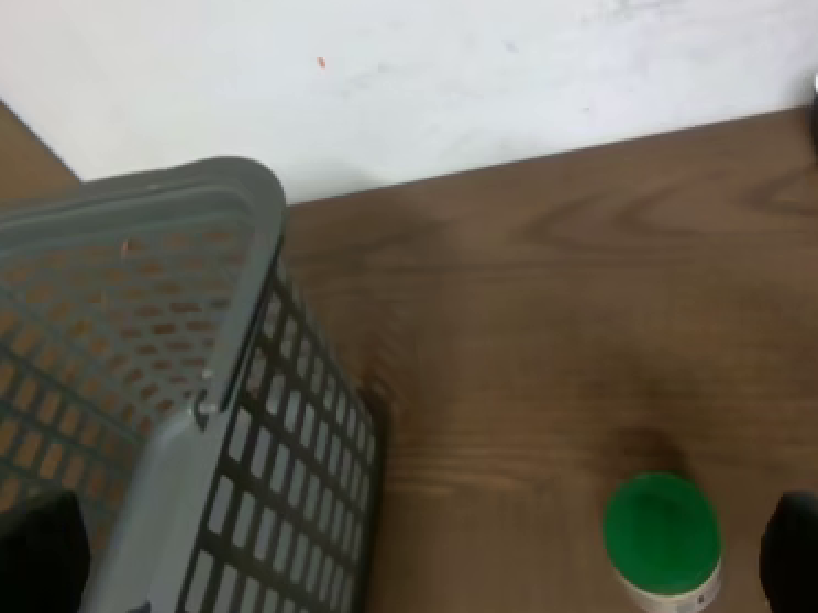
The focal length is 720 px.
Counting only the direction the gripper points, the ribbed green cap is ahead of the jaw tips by 241 mm.
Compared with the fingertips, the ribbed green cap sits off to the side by 141 mm to the right.
